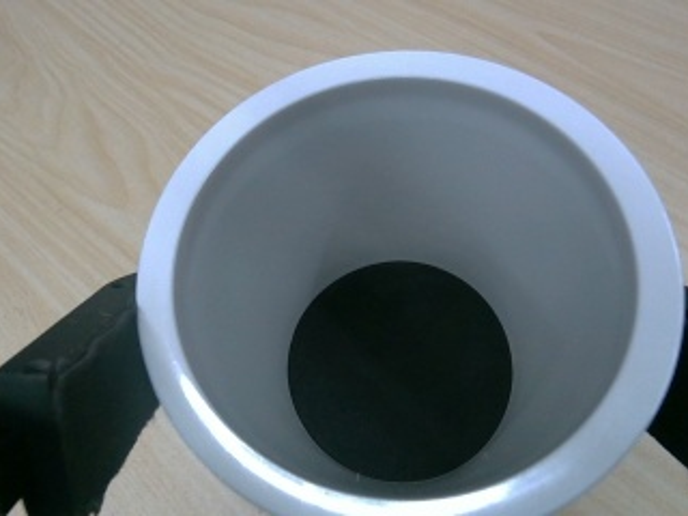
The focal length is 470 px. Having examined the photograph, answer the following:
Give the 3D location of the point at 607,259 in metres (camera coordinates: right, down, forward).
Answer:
(0.043, 0.000, 0.075)

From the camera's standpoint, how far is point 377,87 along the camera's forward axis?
0.273 ft

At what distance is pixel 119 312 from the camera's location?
7.1cm

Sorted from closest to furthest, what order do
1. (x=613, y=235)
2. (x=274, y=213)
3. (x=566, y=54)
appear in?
(x=613, y=235) < (x=274, y=213) < (x=566, y=54)

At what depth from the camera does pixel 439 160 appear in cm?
9.5

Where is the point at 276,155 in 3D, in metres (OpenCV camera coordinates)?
(-0.013, -0.020, 0.089)

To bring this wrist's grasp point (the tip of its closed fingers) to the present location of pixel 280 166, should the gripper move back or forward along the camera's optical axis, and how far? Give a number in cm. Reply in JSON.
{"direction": "back", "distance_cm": 2.0}

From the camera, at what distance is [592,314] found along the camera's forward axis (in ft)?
0.258

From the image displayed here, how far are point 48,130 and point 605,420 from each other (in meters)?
0.257

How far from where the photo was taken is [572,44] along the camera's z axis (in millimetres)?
217

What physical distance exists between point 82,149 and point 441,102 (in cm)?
19.6

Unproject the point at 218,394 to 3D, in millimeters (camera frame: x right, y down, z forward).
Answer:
(-20, 22, 75)

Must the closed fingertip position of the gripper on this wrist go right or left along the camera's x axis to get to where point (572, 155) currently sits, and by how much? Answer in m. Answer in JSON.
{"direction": "right", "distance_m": 0.028}

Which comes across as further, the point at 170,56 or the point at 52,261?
the point at 170,56

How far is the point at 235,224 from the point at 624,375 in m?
0.069

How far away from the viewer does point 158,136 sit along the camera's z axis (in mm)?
217

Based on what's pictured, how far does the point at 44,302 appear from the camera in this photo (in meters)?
0.186

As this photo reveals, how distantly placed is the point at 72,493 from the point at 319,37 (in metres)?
0.226

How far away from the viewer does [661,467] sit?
0.139 metres

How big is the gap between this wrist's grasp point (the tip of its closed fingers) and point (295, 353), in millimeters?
35

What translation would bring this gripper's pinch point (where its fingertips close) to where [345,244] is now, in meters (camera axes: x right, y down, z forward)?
(-0.009, -0.010, 0.010)

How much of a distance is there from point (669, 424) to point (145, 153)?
0.213 metres

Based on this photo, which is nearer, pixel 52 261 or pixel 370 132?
pixel 370 132

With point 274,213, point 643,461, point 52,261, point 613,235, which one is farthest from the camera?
point 52,261

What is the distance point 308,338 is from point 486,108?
7.8 cm

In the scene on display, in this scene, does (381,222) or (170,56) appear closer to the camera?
(381,222)

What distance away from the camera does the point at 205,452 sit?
65mm
